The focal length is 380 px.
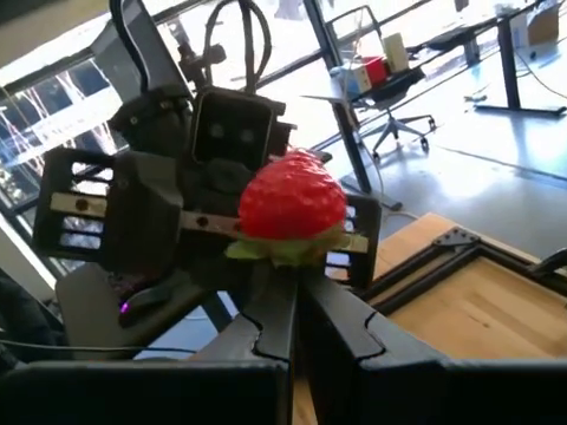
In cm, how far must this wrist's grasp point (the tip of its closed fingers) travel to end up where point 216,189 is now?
11.5

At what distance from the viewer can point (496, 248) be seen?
0.680 metres

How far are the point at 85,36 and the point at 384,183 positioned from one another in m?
2.679

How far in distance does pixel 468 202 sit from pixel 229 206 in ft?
7.859

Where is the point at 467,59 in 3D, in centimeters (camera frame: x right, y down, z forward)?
(183.6, -153.7, 391.5)

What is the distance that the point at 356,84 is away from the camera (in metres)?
2.250

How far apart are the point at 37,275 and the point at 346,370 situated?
3.736 m

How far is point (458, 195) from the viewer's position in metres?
2.418

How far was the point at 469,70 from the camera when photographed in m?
3.972

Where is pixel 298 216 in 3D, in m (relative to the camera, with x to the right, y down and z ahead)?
(0.004, 0.001, 0.100)

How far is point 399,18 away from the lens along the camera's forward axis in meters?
3.684

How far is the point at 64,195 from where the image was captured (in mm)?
185

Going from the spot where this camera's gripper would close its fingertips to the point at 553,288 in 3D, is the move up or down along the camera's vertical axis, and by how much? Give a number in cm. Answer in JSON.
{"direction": "down", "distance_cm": 9.4}

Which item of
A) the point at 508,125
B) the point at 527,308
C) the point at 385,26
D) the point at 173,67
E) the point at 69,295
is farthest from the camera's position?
the point at 385,26

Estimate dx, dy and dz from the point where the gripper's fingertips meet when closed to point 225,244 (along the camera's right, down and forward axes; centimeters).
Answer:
(-3.7, -0.1, 9.6)

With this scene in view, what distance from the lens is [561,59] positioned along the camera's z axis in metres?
3.481

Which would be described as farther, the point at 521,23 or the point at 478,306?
the point at 521,23

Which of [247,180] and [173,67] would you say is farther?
[173,67]

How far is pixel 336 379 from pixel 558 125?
320.2 centimetres

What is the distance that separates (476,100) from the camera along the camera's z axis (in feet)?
11.346

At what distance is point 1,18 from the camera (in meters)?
2.717

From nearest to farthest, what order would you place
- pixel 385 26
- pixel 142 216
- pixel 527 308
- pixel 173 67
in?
pixel 142 216 → pixel 527 308 → pixel 173 67 → pixel 385 26

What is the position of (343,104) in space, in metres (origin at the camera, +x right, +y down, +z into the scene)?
(0.360, -0.661, 2.358)

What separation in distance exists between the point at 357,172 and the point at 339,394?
2.807m

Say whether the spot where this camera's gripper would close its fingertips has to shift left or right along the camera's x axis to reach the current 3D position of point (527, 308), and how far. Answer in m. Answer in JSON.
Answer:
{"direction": "right", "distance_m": 0.351}

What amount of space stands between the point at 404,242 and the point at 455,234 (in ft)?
0.337

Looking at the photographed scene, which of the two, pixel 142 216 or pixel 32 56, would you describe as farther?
pixel 32 56
